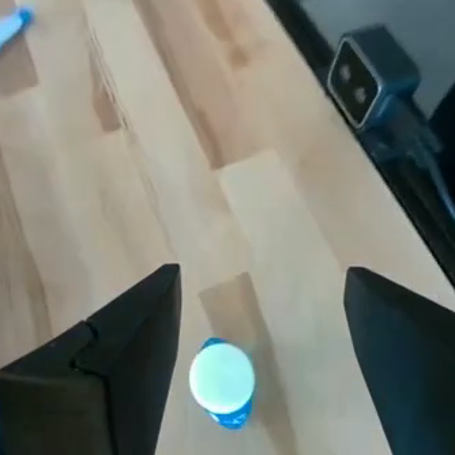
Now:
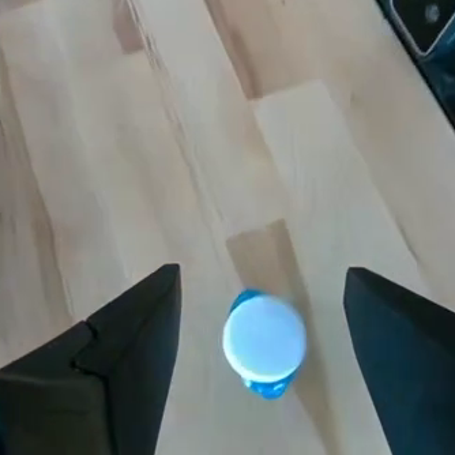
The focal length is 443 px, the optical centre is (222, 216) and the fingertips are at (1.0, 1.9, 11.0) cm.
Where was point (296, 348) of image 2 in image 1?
[249, 385]
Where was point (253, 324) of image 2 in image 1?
[217, 363]
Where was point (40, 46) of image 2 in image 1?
[29, 129]
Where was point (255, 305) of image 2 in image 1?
[218, 349]
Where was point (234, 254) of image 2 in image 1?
[206, 303]
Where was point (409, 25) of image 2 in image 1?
[345, 102]
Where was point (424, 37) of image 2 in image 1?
[357, 113]
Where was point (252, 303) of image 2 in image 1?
[215, 347]
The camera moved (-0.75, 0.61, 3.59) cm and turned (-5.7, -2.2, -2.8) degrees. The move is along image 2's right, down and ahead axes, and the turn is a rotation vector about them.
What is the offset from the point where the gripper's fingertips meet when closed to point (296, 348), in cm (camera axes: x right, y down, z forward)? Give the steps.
In image 1: (249, 385)
Lens distortion: small
Corrected for the turn = (249, 385) rotated by (5.7, 2.2, 2.8) degrees = (258, 338)
Disparity in x = 258 - 296 = -38 px
Pixels from centre = 258 - 222 = 36 px
Depth = (focal length × move right - pixels from centre × move ahead) / disparity = (443 × (-0.75) - 36 × 3.59) / (-38) = (-332.25 - 129.24) / (-38) = -461.49 / (-38) = 12.1 cm
Right of the camera = (x - centre x) × depth / focal length = (296 - 222) × 12.1 / 443 = 2.0 cm
Down from the camera = (y - centre y) × depth / focal length = (348 - 216) × 12.1 / 443 = 3.6 cm
From the fingertips = (right, down, depth) - fingertips = (2.0, 3.6, 12.1) - (1.0, 1.9, 11.0) = (1.0, 1.7, 1.1) cm
If I closed now, would that point be between the fingertips? no
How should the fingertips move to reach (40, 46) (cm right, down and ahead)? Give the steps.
In image 1: (29, 129)
Lens distortion: small
Corrected for the turn = (29, 129) rotated by (5.7, 2.2, 2.8) degrees = (50, 75)
Disparity in y = 75 - 46 = 29 px
Pixels from centre = 75 - 216 = -141 px
Depth = (focal length × move down - pixels from centre × move ahead) / disparity = (443 × 0.61 - (-141) × 3.59) / 29 = (270.23 - (-506.19)) / 29 = 776.42 / 29 = 26.8 cm
Right of the camera = (x - centre x) × depth / focal length = (40 - 222) × 26.8 / 443 = -11.0 cm
Down from the camera = (y - centre y) × depth / focal length = (46 - 216) × 26.8 / 443 = -10.3 cm
From the fingertips = (right, down, depth) - fingertips = (-11.0, -10.3, 26.8) - (1.0, 1.9, 11.0) = (-12.0, -12.2, 15.8) cm
If I closed now, would that point be between the fingertips? no
